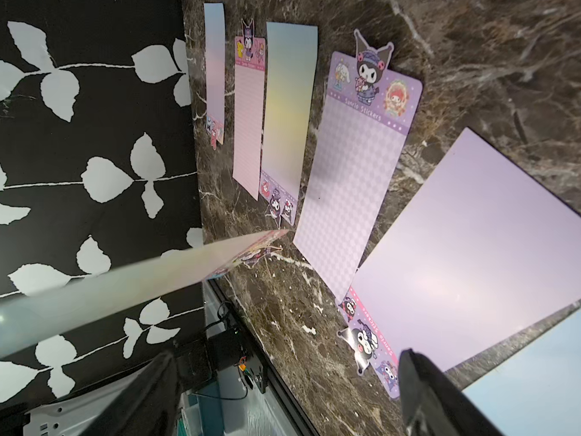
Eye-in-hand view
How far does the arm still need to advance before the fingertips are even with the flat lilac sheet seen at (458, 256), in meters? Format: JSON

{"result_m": 0.092}

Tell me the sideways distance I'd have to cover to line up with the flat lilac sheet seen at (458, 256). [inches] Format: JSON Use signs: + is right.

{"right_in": 4.4}

